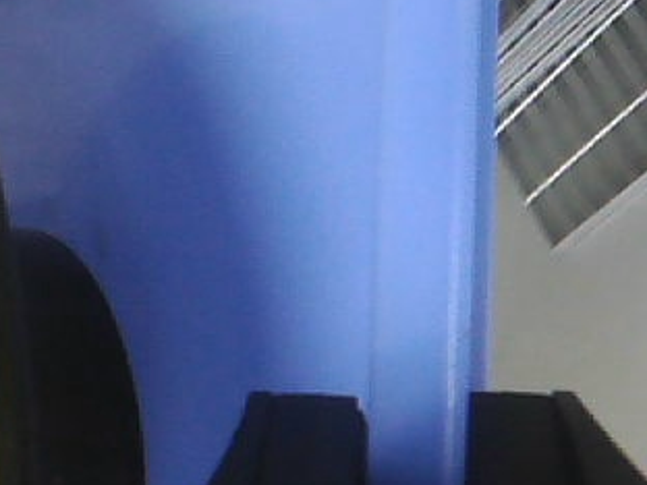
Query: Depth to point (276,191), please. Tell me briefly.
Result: Depth: 0.19 meters.
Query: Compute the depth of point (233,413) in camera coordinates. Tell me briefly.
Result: 0.19 meters or so.
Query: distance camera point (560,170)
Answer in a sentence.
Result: Point (560,170) sits about 1.33 meters away.
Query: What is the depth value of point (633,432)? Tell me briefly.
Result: 1.30 meters from the camera.
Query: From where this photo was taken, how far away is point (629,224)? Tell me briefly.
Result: Approximately 1.30 meters.
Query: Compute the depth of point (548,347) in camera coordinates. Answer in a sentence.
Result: It's 1.41 meters away.
